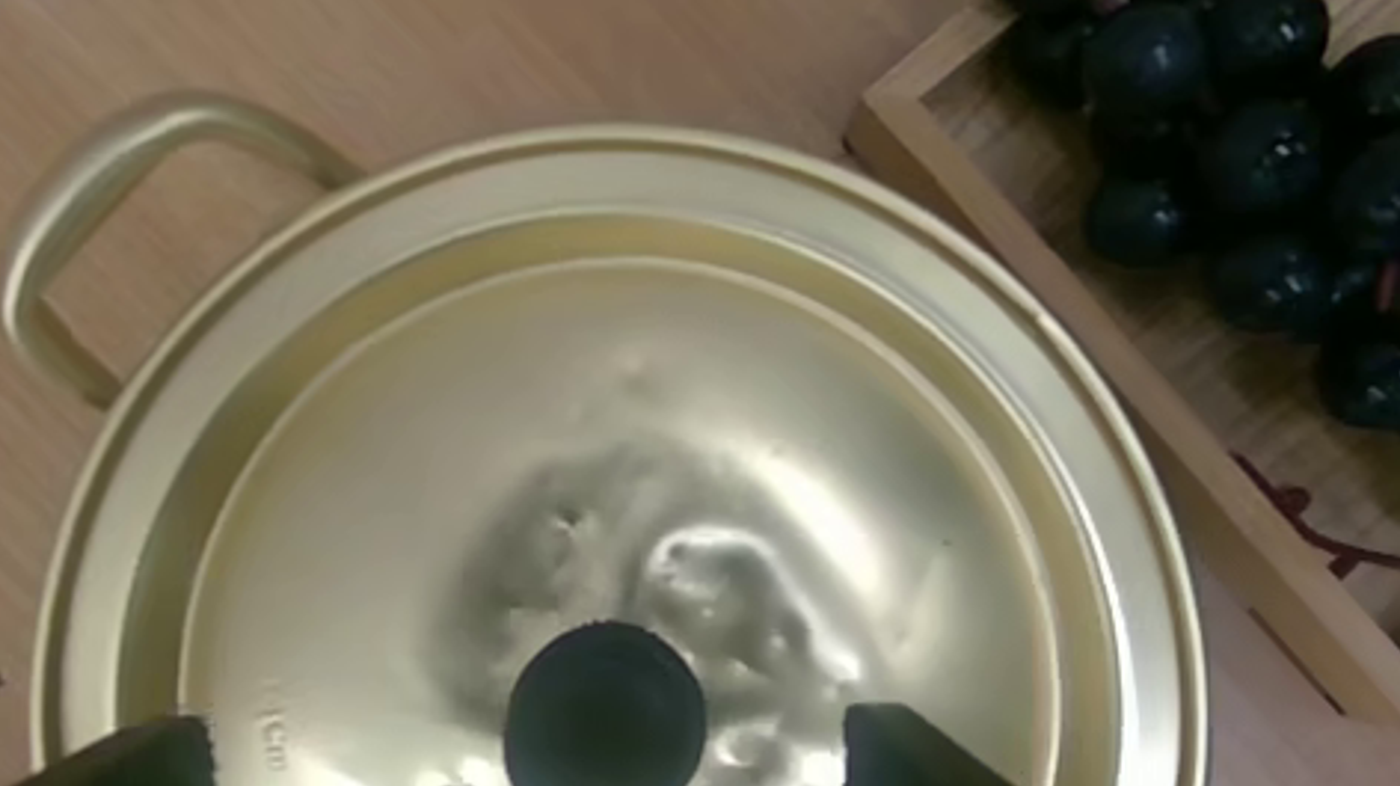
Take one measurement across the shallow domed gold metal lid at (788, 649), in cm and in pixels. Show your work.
Real size ~ 17.1 cm
Endpoints: (40, 649), (1199, 649)
Size in pixels = 1199 - 40 = 1159 px
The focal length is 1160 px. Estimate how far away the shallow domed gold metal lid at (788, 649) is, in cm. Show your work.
Distance = focal length * real size / size in pixels = 1160 * 17.1 / 1159 = 17.1 cm
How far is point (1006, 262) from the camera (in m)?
0.219
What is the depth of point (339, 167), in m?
0.175
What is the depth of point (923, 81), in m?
0.221
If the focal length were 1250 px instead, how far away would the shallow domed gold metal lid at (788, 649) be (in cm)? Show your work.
Distance = focal length * real size / size in pixels = 1250 * 17.1 / 1159 = 18.4 cm
